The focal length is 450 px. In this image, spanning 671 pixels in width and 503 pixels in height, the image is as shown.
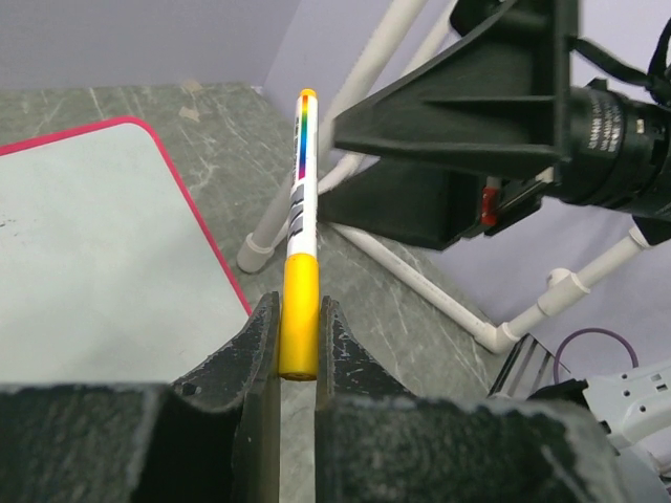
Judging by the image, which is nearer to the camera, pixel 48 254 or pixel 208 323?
pixel 48 254

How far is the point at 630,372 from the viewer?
472 millimetres

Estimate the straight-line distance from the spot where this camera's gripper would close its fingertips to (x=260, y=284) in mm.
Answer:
425

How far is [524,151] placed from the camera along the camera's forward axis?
0.16 metres

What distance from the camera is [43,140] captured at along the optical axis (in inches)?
12.39

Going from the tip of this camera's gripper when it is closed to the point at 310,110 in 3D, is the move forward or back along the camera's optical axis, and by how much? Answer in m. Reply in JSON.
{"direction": "forward", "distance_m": 0.048}

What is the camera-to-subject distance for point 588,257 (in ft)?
2.31

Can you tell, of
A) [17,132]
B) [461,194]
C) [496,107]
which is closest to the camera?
[496,107]

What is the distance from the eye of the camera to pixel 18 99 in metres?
0.56

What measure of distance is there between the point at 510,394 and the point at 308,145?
0.61 meters

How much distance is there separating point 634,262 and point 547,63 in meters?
0.63

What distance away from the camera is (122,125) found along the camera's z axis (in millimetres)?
370

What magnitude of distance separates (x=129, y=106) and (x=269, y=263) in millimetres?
330

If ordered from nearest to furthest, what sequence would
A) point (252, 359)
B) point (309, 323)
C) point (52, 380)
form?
1. point (252, 359)
2. point (309, 323)
3. point (52, 380)

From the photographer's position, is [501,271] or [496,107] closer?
[496,107]

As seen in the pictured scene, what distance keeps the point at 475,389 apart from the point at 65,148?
0.57 m

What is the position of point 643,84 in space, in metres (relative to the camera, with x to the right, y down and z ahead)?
(0.153, -0.083, 0.226)

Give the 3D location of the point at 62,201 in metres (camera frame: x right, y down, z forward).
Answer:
(-0.194, -0.035, 0.315)

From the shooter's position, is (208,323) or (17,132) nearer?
(208,323)

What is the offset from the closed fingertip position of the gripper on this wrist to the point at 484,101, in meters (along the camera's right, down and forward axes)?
(0.065, -0.075, 0.022)

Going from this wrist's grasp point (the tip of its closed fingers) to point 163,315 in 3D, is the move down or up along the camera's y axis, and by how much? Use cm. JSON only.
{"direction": "down", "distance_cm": 3.4}

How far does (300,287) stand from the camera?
13.4 centimetres

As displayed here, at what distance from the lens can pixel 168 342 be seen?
1.185 ft

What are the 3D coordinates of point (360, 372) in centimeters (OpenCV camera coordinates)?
(0.5, 2.2, 8.4)

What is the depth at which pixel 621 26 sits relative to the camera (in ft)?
1.96

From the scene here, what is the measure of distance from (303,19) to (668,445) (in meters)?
0.94

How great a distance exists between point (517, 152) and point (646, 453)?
2.606 feet
